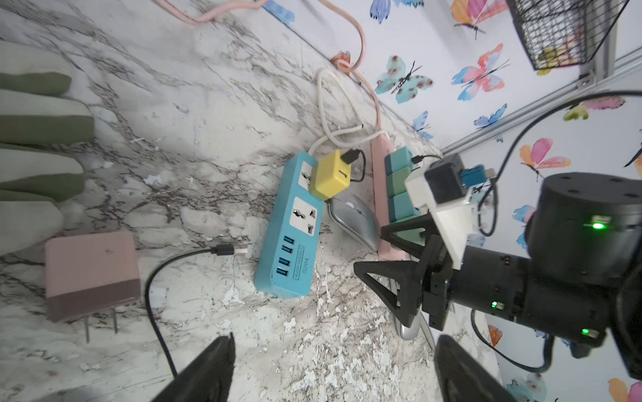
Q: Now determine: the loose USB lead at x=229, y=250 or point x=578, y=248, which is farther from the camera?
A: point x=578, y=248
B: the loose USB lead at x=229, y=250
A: B
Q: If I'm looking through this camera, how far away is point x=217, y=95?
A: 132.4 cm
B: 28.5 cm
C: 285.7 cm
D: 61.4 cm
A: B
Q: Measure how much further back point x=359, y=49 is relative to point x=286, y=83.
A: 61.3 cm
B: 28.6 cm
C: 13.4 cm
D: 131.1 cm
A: C
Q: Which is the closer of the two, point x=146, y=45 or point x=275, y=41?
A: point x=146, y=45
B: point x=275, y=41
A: A
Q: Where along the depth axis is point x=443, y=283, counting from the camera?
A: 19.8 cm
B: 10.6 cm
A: A
